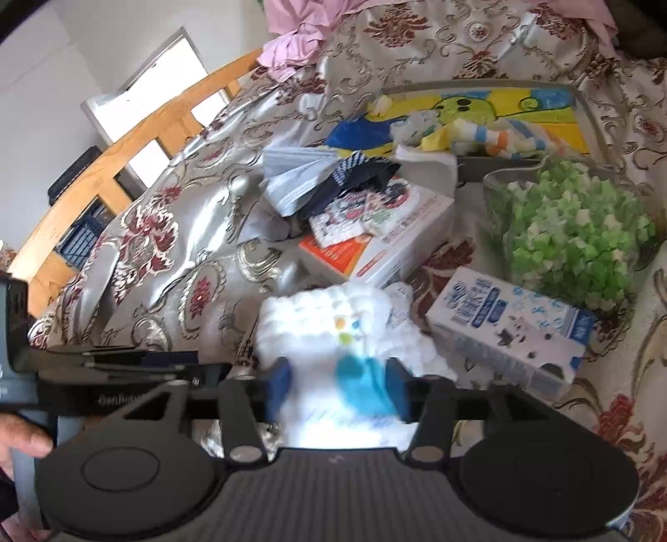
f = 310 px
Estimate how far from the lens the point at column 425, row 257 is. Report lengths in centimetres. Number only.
26.5
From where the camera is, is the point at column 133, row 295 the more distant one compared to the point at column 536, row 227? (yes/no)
yes
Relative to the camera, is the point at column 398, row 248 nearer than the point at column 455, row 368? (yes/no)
no
